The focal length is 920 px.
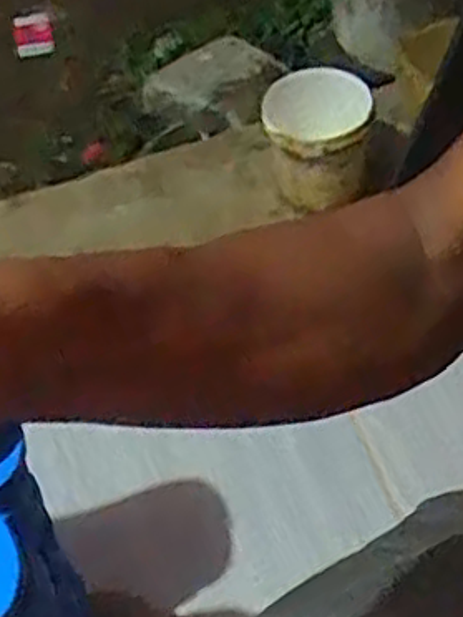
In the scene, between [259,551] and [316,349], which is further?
[259,551]

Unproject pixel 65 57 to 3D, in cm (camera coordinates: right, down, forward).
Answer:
(-26.8, -41.0, 158.3)

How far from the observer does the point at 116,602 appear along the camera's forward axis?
0.712 metres

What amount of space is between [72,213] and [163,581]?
0.545 metres

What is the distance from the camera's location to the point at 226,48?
4.898 feet

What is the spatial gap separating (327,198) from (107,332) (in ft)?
2.780

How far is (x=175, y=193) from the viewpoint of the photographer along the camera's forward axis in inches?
44.35

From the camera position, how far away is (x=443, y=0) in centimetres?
132.7

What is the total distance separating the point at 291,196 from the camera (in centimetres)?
110.2

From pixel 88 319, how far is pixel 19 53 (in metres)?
1.420

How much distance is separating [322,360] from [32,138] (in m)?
1.306

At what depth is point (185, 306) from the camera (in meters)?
0.268

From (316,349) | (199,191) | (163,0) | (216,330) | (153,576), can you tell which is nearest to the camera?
(216,330)

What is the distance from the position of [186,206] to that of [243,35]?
49.8cm

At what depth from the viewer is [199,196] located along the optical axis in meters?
1.134

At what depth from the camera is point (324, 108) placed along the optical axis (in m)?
1.031

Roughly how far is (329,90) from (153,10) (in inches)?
29.34

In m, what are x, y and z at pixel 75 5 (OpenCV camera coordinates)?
(-0.250, -0.492, 1.579)

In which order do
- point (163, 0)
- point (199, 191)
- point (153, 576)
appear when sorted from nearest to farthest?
point (153, 576), point (199, 191), point (163, 0)

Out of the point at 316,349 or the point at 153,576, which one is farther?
the point at 153,576

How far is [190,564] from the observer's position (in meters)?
0.740

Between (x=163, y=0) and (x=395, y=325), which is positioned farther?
(x=163, y=0)

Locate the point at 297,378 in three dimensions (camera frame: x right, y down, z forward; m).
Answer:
(0.022, 0.024, 0.309)
